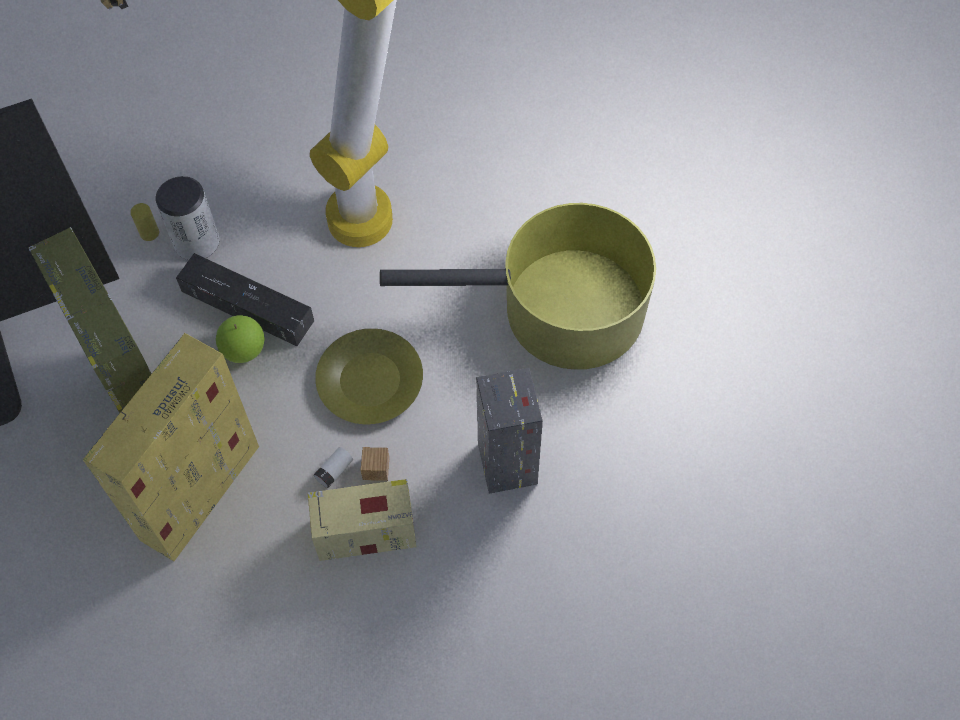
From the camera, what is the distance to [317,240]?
6.152 feet

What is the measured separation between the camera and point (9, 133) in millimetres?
1414

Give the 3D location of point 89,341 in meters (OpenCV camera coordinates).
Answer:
(-0.441, -0.021, 1.460)

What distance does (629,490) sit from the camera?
5.545 ft

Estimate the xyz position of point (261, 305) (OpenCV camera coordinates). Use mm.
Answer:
(-300, -75, 1779)

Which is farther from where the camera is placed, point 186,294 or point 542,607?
point 186,294

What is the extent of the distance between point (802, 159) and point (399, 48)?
0.648m

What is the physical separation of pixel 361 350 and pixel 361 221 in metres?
0.194

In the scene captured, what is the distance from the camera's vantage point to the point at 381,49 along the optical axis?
147.3 centimetres

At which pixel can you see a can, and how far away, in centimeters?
(187, 217), 176.2 centimeters

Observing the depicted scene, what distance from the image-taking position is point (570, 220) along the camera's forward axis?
70.61 inches

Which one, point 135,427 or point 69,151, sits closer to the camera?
point 135,427

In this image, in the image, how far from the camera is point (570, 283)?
183.3 centimetres

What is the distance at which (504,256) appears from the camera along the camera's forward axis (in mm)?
1859

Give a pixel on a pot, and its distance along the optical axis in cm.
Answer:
(565,284), 183.2 cm

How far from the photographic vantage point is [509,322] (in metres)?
1.802

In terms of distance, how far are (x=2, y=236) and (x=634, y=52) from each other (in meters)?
1.005

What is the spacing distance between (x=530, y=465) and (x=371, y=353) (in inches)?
11.71
